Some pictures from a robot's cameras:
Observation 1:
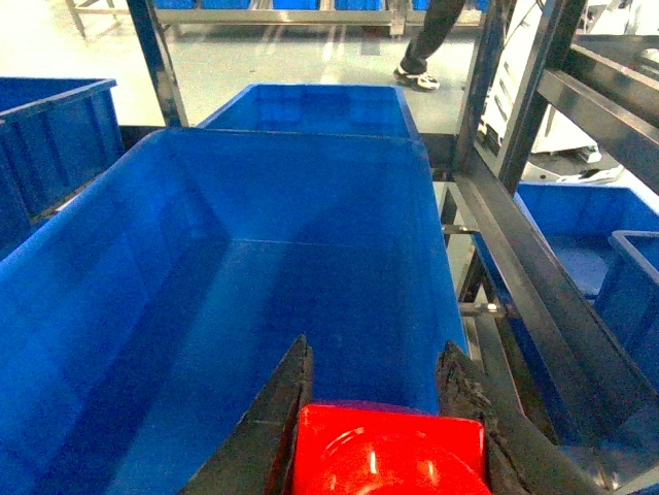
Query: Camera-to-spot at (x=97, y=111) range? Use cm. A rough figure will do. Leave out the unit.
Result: 86
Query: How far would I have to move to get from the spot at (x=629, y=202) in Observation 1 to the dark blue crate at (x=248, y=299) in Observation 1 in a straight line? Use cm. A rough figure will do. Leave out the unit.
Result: 114
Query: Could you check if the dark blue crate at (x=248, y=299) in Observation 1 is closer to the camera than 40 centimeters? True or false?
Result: false
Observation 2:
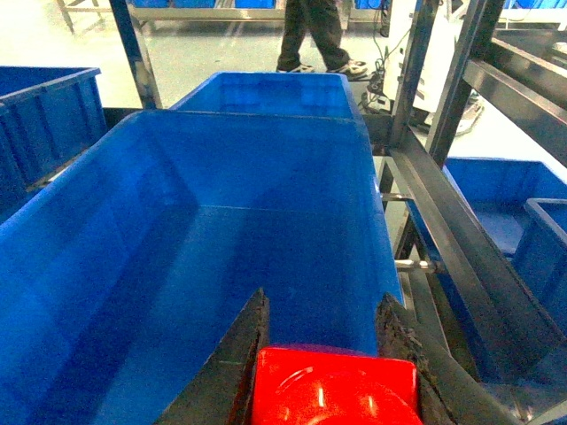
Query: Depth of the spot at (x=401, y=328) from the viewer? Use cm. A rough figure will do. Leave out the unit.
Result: 8
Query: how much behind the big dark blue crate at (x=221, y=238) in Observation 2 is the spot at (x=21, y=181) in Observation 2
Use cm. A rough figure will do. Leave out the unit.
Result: 14
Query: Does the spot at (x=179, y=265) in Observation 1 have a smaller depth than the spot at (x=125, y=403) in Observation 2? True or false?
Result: false
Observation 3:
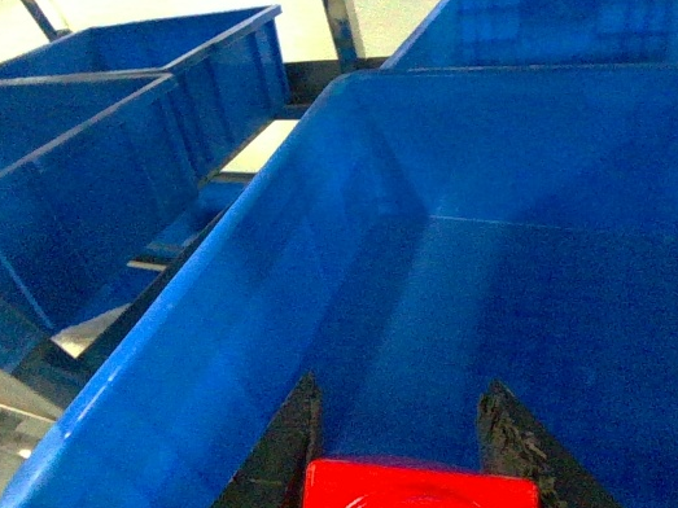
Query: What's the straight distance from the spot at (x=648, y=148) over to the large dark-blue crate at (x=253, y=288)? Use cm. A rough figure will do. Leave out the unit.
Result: 34
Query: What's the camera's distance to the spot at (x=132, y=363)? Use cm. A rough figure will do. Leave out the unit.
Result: 27
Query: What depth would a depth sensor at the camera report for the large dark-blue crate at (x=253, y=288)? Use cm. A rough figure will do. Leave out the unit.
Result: 37
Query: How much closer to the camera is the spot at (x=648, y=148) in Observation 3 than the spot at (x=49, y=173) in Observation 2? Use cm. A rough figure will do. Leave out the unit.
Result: 34
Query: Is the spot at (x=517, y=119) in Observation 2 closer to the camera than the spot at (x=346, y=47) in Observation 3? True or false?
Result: true
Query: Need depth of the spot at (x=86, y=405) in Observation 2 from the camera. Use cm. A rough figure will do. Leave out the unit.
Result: 34
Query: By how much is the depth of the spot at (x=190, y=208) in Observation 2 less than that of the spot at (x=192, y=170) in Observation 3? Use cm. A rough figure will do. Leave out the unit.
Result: 17
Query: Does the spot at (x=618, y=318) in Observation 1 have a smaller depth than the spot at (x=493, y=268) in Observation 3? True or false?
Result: false
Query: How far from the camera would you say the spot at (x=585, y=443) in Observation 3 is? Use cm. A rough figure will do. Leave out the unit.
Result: 35
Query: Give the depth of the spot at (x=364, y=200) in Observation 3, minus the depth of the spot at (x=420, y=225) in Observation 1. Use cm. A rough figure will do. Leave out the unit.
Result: 15
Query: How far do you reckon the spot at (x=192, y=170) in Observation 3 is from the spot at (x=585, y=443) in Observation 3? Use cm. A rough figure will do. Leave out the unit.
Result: 61
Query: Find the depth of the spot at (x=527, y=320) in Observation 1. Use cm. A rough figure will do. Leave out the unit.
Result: 52
